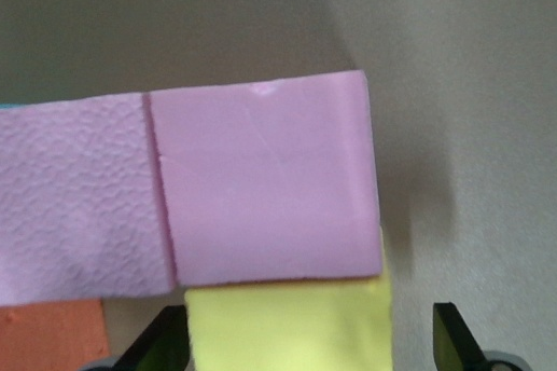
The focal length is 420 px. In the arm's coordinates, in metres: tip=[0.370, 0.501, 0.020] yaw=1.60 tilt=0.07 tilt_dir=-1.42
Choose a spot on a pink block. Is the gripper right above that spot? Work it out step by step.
Pink block: pixel (267, 163)
Where the gripper would land: (311, 308)
Error right in the image: about -0.007 m
Error up in the image: about 0.062 m
Image right, in the arm's axes = (cos(yaw), sin(yaw)) = (cos(1.60), sin(1.60)) = (-0.029, 1.000)
Image up, in the arm's axes = (-sin(yaw), cos(yaw)) = (-1.000, -0.029)
Move = error right * image right + error up * image up = -0.007 * (-0.029, 1.000) + 0.062 * (-1.000, -0.029) = (-0.062, -0.009) m
New position = tip + move = (0.370, 0.501) + (-0.062, -0.009) = (0.308, 0.492) m
Length of the move = sqrt((-0.062)^2 + (-0.009)^2) = 0.063 m
Lined up (within 0.02 m)? 0.063 >= 0.02, so no
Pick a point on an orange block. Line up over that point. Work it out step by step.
Orange block: pixel (42, 341)
Where the gripper would land: (311, 308)
Error right in the image: about -0.104 m
Error up in the image: about -0.011 m
Image right, in the arm's axes = (cos(yaw), sin(yaw)) = (cos(1.60), sin(1.60)) = (-0.029, 1.000)
Image up, in the arm's axes = (-sin(yaw), cos(yaw)) = (-1.000, -0.029)
Move = error right * image right + error up * image up = -0.104 * (-0.029, 1.000) + (-0.011) * (-1.000, -0.029) = (0.014, -0.104) m
New position = tip + move = (0.370, 0.501) + (0.014, -0.104) = (0.384, 0.397) m
Length of the move = sqrt(0.014^2 + (-0.104)^2) = 0.105 m
Lined up already (within 0.02 m)? 0.105 >= 0.02, so no
